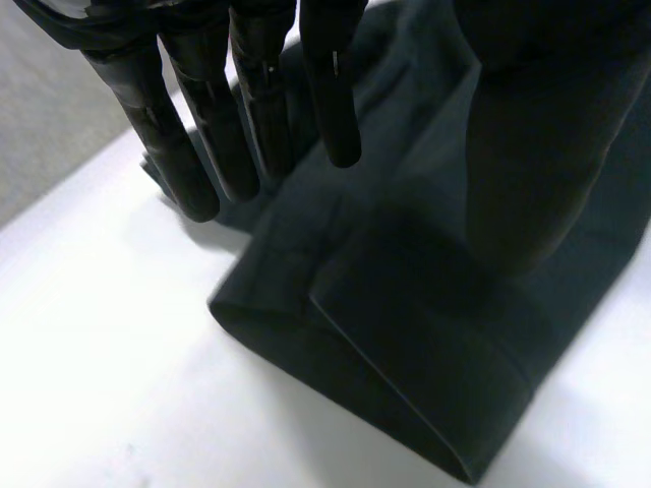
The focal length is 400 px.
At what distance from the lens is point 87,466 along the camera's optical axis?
8.16 inches

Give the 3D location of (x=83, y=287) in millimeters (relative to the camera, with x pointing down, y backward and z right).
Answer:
(34, -343, -210)

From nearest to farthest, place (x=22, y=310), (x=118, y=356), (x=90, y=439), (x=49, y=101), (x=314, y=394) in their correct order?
(x=314, y=394), (x=90, y=439), (x=118, y=356), (x=22, y=310), (x=49, y=101)

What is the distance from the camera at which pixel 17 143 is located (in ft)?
1.910

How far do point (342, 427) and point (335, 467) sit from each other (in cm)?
1.5

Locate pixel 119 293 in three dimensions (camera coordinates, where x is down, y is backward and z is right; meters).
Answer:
(0.036, -0.312, -0.162)

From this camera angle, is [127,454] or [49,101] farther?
[49,101]

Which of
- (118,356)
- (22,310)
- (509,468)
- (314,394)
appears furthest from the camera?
(22,310)

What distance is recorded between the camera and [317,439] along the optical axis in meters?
0.166

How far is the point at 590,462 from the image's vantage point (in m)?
0.127

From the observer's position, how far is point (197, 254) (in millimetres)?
300

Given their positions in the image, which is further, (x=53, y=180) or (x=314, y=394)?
(x=53, y=180)

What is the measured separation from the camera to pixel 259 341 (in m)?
0.211

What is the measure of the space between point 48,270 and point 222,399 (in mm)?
307

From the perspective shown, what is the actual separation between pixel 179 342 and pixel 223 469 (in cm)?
9.1

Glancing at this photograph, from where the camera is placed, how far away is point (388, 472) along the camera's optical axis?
14.7 cm

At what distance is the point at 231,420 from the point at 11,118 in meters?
0.618

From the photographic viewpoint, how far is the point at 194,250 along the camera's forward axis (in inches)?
12.08

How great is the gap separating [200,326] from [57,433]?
0.103 metres

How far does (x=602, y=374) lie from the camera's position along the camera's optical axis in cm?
14.4

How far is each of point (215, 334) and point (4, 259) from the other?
0.420 meters

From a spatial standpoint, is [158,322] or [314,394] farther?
[158,322]

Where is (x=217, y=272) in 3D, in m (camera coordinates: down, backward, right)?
(0.018, -0.275, -0.075)
